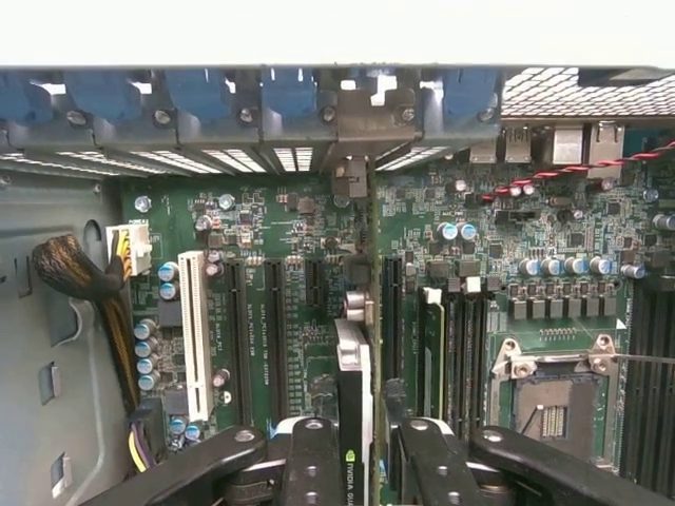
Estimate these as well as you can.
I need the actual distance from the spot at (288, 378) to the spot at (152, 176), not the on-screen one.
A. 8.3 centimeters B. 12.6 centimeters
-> B
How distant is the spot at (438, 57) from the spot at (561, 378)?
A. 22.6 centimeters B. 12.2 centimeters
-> A
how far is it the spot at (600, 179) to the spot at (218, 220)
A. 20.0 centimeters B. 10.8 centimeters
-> A
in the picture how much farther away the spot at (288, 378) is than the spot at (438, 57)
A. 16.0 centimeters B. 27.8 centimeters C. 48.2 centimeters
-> A
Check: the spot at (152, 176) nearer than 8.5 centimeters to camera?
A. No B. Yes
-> A
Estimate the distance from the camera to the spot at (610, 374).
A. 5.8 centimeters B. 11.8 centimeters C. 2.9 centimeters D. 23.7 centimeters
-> D
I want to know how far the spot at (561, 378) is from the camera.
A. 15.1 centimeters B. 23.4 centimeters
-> B
